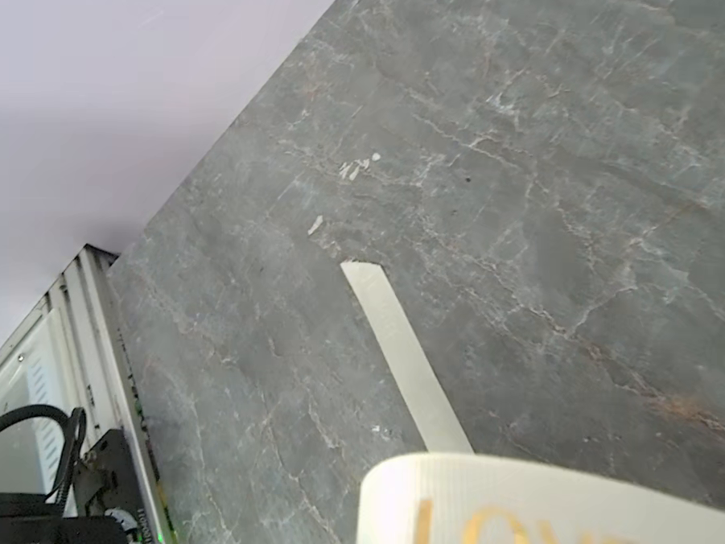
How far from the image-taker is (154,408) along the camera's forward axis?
1.563 ft

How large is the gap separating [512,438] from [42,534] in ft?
1.019

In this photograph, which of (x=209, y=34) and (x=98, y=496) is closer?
(x=98, y=496)

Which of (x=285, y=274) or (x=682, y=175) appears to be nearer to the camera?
(x=682, y=175)

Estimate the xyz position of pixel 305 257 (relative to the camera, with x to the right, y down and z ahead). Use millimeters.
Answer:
(-46, -11, 433)

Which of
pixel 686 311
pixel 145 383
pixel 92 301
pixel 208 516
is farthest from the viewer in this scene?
pixel 92 301

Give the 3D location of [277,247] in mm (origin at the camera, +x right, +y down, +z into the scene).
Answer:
(-72, -19, 452)

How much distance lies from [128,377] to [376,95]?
338mm

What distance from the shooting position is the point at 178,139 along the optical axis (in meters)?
0.567

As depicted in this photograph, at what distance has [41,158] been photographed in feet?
1.702

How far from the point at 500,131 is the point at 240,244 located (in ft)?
0.774

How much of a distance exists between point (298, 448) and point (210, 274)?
18.0 cm

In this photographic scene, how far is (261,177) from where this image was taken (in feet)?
1.597

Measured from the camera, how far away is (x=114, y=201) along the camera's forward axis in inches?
23.03

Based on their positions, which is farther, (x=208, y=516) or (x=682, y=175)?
(x=208, y=516)

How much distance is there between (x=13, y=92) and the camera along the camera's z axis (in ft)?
1.539

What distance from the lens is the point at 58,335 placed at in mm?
586

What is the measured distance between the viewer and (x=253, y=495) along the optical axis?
1.286ft

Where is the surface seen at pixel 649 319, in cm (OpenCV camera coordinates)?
(15.1, 2.4, 29.0)

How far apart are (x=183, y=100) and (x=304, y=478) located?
1.201 feet

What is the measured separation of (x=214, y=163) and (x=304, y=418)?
263 millimetres

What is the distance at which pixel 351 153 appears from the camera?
1.436 feet

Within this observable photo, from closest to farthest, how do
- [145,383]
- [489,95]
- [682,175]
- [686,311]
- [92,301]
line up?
[686,311]
[682,175]
[489,95]
[145,383]
[92,301]
